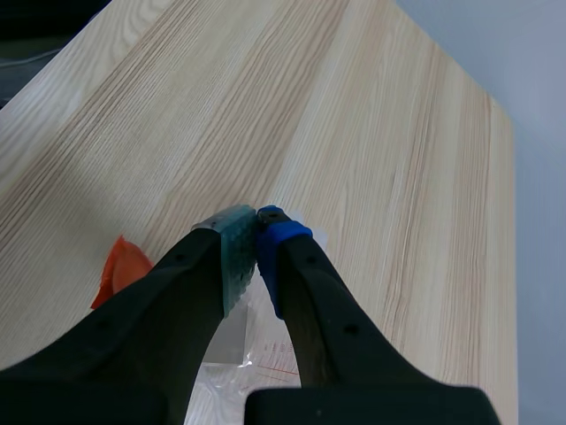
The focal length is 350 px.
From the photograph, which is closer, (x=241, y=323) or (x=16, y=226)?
(x=16, y=226)

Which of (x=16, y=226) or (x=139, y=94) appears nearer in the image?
(x=16, y=226)

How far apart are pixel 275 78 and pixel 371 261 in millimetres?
221

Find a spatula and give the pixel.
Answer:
[119,267]

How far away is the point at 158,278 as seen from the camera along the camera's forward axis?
0.07 m

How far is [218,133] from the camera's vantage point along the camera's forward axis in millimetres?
316

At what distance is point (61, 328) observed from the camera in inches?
8.48

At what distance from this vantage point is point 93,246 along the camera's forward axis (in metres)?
0.24

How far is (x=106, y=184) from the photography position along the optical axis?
0.835ft

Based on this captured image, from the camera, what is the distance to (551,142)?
1.979ft

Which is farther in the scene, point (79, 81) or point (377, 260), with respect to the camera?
point (377, 260)

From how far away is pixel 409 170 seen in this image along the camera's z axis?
44.1 cm

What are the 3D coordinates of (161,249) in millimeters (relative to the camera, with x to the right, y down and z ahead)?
(-96, 29, 260)

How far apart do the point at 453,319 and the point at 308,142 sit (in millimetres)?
265

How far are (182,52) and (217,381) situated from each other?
286mm

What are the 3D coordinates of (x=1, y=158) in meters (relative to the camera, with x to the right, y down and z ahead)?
(-0.190, -0.035, 0.226)

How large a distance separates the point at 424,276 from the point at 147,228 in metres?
0.30

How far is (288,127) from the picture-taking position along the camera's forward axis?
360 millimetres
